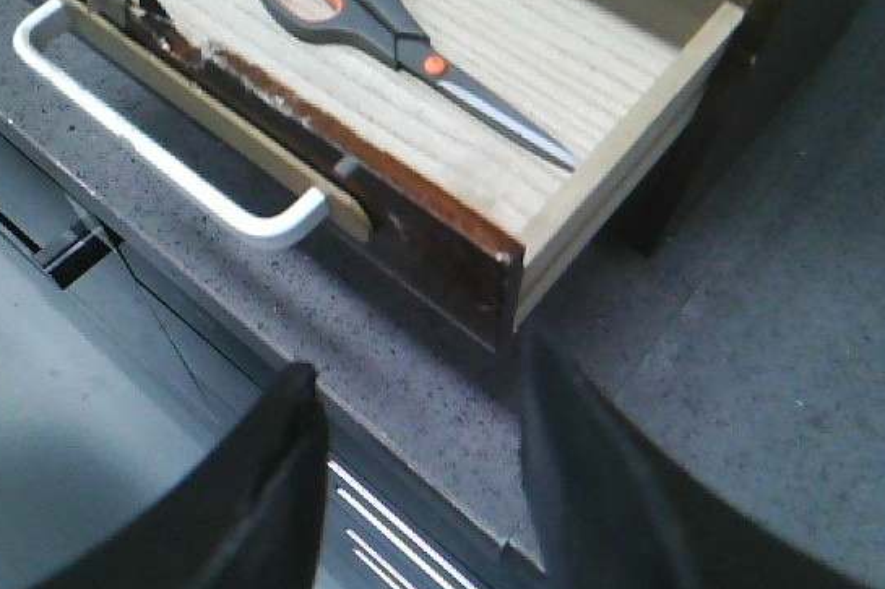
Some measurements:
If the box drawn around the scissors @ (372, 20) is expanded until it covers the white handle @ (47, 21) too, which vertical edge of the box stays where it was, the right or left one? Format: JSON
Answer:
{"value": "right"}
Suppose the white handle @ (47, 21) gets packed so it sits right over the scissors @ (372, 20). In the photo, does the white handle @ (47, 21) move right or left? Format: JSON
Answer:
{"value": "right"}
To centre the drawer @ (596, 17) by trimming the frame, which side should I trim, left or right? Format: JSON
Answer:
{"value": "left"}
